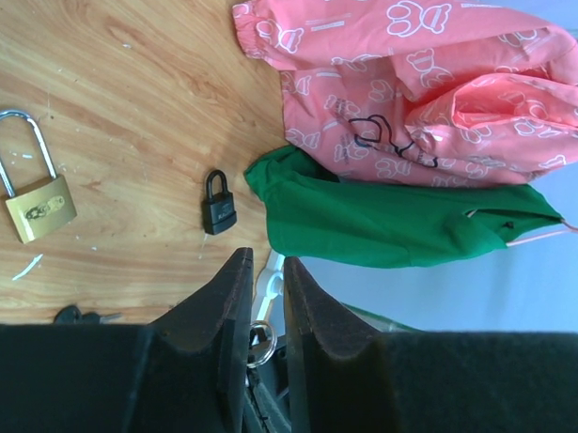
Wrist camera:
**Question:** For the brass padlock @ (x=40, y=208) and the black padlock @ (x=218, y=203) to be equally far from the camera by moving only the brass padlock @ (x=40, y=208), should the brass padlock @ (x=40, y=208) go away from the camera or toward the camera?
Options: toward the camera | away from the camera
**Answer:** away from the camera

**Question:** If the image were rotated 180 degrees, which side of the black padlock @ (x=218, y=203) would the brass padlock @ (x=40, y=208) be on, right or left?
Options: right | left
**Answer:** right

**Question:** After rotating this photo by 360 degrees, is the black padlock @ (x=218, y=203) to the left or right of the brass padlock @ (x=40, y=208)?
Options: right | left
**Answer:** right

